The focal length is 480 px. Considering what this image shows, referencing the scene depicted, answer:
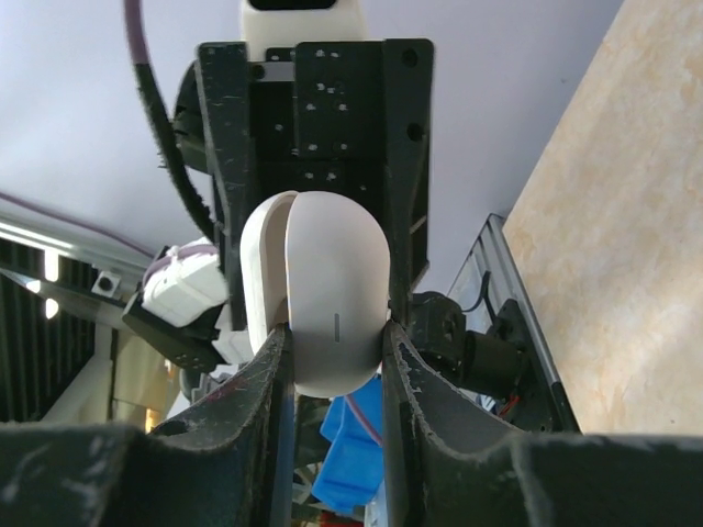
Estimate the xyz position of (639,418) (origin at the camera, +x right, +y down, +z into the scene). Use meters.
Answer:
(0.202, 0.109, 0.327)

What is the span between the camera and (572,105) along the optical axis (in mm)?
579

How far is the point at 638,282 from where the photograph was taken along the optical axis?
1.214 ft

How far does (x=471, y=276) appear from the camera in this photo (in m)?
0.747

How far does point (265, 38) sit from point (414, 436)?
200 millimetres

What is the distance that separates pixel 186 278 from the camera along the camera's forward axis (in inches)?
17.16

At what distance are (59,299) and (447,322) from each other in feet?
2.085

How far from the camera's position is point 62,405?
4252 mm

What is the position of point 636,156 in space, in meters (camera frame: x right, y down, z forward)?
(0.258, -0.097, 0.424)

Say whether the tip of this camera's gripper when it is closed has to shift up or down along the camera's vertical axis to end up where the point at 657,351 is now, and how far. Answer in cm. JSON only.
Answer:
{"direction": "down", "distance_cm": 4.1}

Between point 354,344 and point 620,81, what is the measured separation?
0.501 m

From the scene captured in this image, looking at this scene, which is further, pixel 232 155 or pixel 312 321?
pixel 232 155

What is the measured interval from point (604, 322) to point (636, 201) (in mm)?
108

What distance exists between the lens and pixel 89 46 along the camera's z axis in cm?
66.9

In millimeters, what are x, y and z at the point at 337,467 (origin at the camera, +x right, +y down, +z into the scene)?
(-24, 364, 845)

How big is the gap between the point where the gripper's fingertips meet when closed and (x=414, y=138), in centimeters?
9.2

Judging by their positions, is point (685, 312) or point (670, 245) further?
point (670, 245)

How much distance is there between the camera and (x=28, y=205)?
822 mm

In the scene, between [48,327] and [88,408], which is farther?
[88,408]

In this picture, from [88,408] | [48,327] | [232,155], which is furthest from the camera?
[88,408]

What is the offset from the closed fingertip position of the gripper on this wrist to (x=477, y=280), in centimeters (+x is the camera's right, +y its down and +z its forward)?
(19.3, 0.4, 56.9)

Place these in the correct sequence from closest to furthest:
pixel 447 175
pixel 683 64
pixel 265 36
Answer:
pixel 265 36 → pixel 683 64 → pixel 447 175

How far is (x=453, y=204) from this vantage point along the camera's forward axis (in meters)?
0.742

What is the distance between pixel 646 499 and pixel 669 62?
1.656 feet

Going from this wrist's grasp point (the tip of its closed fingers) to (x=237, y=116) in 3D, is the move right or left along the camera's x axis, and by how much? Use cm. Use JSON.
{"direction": "left", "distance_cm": 4.4}

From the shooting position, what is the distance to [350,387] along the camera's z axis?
0.131 metres

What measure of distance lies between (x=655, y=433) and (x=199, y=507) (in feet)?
1.148
